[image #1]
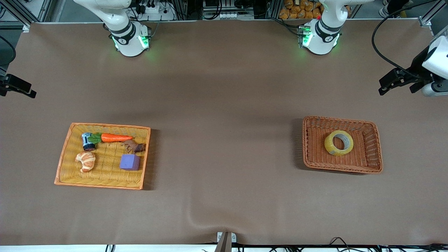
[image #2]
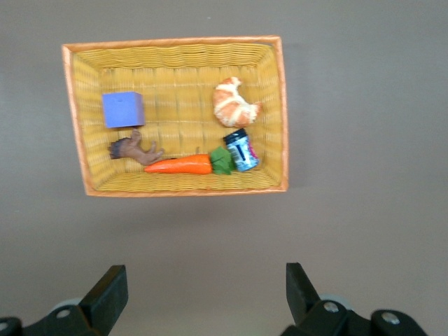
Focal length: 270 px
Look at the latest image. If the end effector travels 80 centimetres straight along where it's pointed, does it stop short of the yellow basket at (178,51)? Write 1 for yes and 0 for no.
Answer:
0
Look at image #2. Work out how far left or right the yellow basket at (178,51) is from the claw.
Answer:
It comes to 7.2 centimetres to the left.
